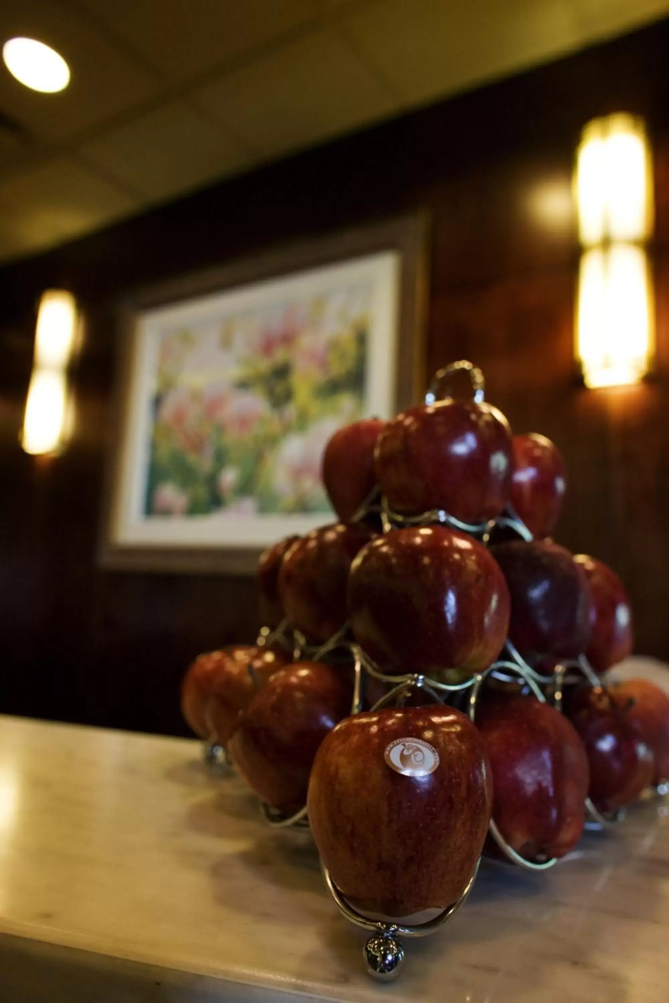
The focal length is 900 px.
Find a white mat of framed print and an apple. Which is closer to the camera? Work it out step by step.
White mat of framed print: pixel (249, 406), depth ~ 189.6 cm
Apple: pixel (401, 806), depth ~ 37.0 cm
Compare the depths: 37.0 < 189.6
Answer: apple
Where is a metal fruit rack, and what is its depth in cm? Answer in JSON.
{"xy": [435, 691], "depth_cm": 45.9}
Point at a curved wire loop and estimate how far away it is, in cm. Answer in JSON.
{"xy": [389, 924], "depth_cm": 37.4}
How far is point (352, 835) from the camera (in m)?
0.375
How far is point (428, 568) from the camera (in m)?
0.435
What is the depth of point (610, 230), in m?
1.328
